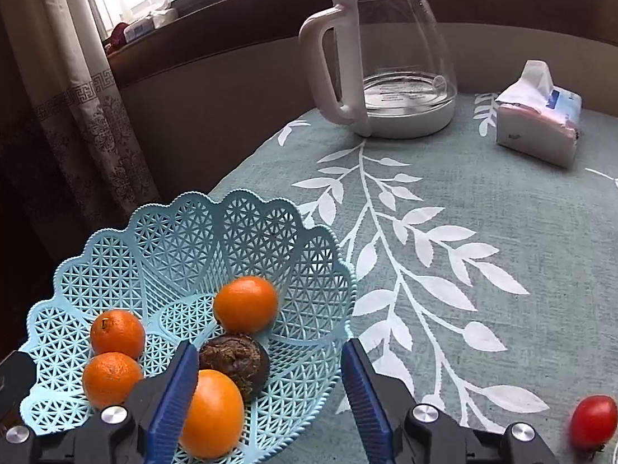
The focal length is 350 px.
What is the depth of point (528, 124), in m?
0.259
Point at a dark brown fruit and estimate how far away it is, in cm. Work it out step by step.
Pixel: (237, 361)
Endpoints: (209, 339), (264, 385)
Size in the image = √((264 - 209)² + (385 - 339)²) = 72 px
True size ≈ 4.2 cm
Distance from the camera = focal length × true size / size in the image = 350 × 4.2 / 72 = 20.4 cm
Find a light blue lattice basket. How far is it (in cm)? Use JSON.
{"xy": [273, 237], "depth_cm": 24.8}
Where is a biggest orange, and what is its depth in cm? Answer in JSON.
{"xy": [212, 414], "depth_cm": 14.7}
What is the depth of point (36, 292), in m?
1.397
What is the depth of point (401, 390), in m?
0.087
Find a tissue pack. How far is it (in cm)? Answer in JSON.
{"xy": [539, 117], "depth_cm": 24.6}
